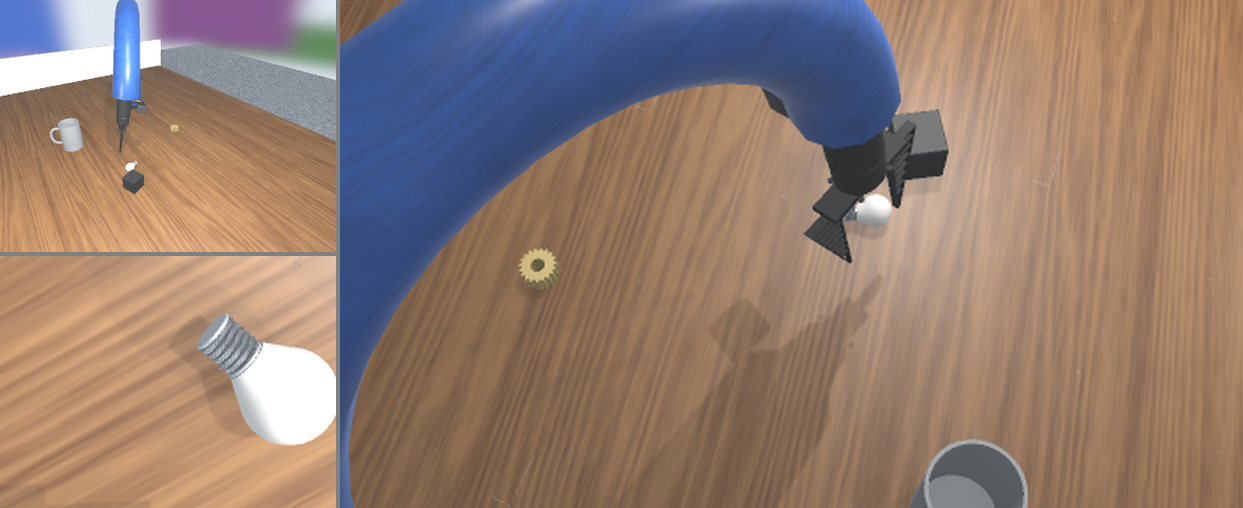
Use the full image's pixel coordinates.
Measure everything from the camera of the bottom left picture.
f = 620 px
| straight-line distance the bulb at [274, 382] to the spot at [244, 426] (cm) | 3.3 |
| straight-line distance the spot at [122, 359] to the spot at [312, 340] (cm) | 6.1 |
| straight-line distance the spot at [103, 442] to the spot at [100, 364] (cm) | 2.6 |
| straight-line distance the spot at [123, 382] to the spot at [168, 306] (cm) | 2.8 |
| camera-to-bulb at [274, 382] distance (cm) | 17.7 |
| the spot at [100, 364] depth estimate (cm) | 19.8 |
